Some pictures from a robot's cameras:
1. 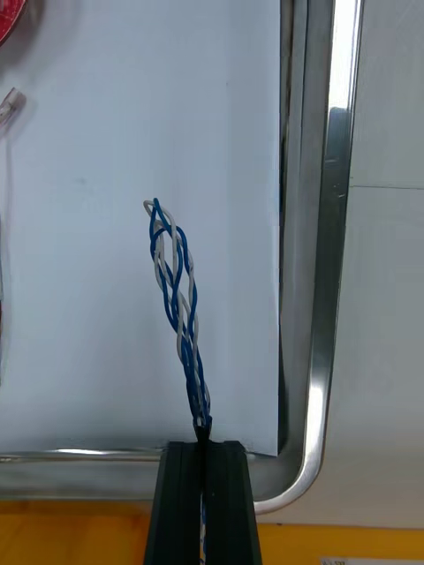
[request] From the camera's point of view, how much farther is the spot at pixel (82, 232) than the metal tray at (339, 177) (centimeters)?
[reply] About 3.7 centimeters.
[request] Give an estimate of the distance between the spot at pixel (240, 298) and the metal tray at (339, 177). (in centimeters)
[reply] About 7.8 centimeters.
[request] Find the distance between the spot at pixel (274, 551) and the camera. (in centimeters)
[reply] About 21.6 centimeters.
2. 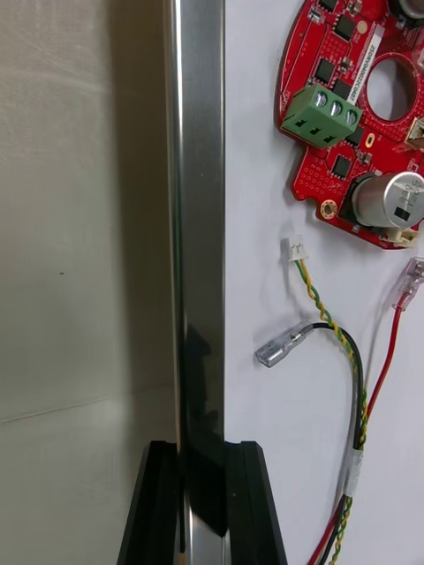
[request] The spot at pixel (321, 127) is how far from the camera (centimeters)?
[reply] About 10.9 centimeters.
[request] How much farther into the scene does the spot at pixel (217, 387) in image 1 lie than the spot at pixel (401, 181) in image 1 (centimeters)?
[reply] About 3.0 centimeters.
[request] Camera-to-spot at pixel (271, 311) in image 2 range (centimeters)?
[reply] About 13.2 centimeters.
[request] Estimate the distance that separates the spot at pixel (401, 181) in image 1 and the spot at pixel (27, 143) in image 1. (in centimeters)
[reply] About 18.6 centimeters.
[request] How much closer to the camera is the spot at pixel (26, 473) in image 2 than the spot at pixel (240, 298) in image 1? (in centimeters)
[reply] 7.6 centimeters.
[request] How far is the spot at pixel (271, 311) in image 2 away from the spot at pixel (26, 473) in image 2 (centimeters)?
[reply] About 10.0 centimeters.
